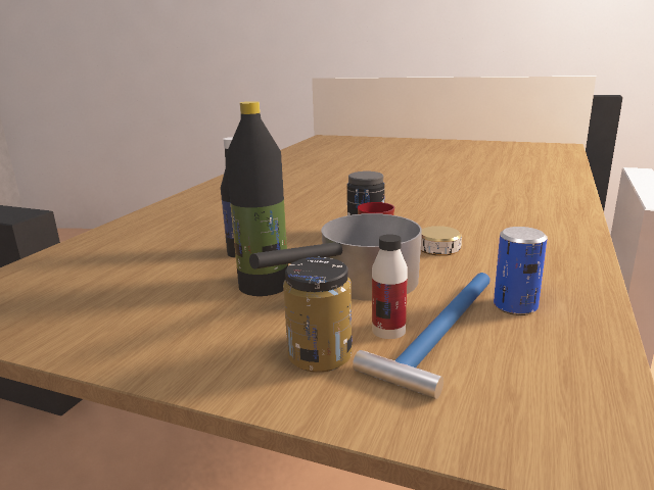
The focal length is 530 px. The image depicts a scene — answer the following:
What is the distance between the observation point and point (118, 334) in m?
0.78

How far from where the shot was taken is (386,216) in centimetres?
96.8

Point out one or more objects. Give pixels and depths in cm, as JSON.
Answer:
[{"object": "hammer", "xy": [421, 347], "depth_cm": 67.8}, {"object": "pot", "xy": [356, 255], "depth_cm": 83.0}, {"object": "bottle", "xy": [255, 201], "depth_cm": 82.3}, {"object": "can", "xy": [519, 270], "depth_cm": 76.6}]

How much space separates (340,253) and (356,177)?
28.9cm

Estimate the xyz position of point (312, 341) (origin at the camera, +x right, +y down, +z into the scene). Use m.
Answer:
(-0.018, 0.119, 0.651)

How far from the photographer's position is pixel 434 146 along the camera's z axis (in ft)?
6.81

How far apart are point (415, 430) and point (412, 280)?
34.1 cm

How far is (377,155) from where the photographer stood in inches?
76.43

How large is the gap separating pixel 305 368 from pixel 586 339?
15.38 inches

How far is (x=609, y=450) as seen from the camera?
1.744ft

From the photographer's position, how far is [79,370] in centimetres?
69.4

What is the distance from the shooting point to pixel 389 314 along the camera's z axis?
729 millimetres

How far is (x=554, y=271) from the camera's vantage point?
942mm

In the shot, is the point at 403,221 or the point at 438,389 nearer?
the point at 438,389

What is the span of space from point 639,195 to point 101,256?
5.271 ft

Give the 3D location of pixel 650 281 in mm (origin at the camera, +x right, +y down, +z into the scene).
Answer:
(1003, 112, 1634)

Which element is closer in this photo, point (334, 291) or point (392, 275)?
point (334, 291)

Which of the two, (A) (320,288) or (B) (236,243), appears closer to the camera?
(A) (320,288)
